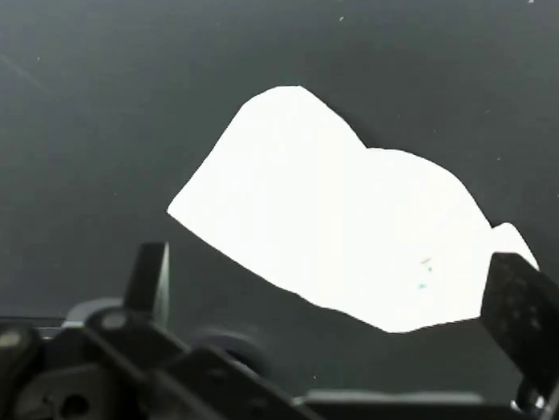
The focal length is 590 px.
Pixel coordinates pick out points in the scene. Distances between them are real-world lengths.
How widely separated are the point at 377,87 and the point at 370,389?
31.2 centimetres

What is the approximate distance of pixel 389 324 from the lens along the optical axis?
55.2 centimetres

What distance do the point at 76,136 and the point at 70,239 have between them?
4.32 inches

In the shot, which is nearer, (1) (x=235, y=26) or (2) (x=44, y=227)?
(1) (x=235, y=26)

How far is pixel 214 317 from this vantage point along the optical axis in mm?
574

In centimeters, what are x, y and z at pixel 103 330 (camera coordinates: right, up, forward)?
(-3.3, -2.3, 10.9)

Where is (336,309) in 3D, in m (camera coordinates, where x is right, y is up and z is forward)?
(0.051, -0.091, 0.550)

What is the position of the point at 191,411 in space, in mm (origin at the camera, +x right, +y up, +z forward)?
(-13, -29, 86)

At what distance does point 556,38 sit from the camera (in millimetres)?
415

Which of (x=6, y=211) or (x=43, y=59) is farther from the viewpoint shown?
(x=6, y=211)

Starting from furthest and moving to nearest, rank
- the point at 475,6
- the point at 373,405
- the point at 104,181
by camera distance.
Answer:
the point at 104,181 → the point at 475,6 → the point at 373,405

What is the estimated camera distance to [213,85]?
1.484 feet

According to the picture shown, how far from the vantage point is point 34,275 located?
57.2 cm

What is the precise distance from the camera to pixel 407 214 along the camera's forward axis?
488mm

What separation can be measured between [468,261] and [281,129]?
0.622 ft

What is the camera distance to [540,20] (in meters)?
0.410

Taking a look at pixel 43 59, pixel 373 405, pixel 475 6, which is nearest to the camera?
pixel 373 405

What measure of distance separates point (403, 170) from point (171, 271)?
0.756ft

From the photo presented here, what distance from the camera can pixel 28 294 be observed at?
585 mm

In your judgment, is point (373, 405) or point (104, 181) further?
point (104, 181)

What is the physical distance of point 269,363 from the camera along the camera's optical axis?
1.964 ft

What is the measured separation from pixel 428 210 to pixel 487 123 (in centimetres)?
8.0

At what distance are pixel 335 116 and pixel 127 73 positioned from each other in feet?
0.545
